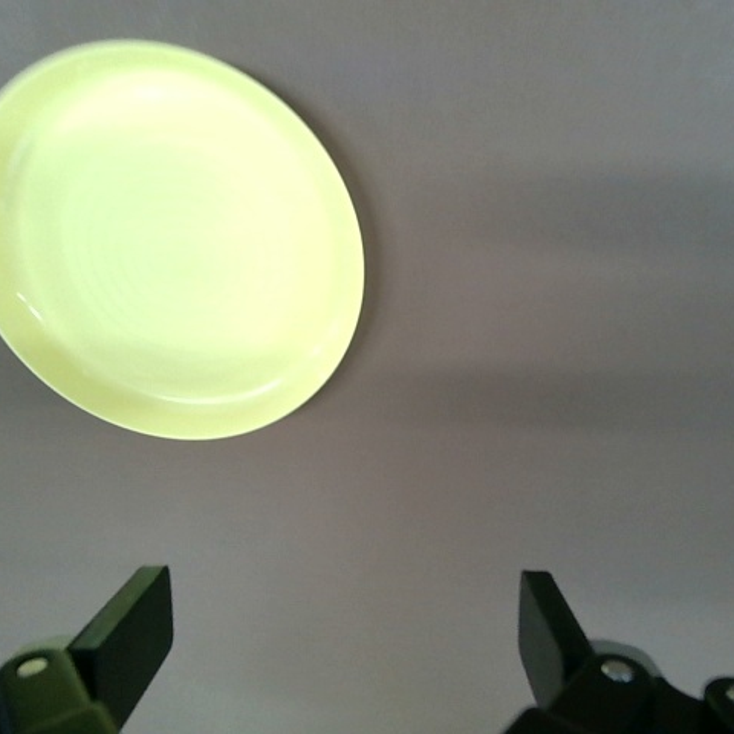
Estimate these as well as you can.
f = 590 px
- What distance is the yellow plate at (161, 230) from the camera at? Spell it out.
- twenty-eight centimetres
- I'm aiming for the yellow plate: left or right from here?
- left
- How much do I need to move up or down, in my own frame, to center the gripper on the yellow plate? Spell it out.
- eleven centimetres up
